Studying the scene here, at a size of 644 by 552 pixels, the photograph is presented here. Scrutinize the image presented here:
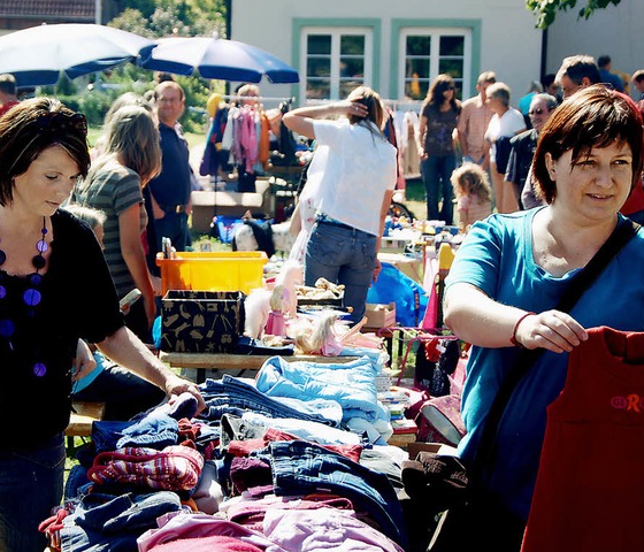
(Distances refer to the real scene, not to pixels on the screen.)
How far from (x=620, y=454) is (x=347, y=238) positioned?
4.07 meters

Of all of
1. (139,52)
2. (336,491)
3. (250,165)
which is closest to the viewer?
(336,491)

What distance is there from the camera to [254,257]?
5.85 m

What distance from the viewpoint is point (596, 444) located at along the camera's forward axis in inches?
88.5

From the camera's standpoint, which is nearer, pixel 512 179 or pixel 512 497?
pixel 512 497

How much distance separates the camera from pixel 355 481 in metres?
3.00

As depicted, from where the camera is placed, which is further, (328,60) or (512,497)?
(328,60)

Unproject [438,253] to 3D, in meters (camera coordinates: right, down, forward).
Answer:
(0.82, -0.16, 7.51)

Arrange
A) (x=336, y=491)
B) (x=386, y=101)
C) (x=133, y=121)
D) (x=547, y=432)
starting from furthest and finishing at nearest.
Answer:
(x=386, y=101), (x=133, y=121), (x=336, y=491), (x=547, y=432)

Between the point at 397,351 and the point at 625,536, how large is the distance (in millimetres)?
5721

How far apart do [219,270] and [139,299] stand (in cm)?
44

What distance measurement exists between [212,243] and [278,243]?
7.57ft

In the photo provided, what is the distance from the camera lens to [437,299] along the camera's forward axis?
23.4ft

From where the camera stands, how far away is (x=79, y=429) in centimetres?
456

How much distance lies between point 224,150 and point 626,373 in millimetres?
12531

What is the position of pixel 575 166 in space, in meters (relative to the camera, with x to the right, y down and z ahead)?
(0.59, -0.26, 2.47)

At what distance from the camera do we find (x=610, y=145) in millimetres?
2443

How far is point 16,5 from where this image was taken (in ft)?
129

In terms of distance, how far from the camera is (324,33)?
60.7 feet

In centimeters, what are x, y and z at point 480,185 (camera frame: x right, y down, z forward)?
(121, -69, 815)

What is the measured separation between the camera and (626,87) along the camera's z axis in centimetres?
1742

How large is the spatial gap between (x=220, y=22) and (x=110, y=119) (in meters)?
49.2

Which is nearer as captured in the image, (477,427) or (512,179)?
(477,427)
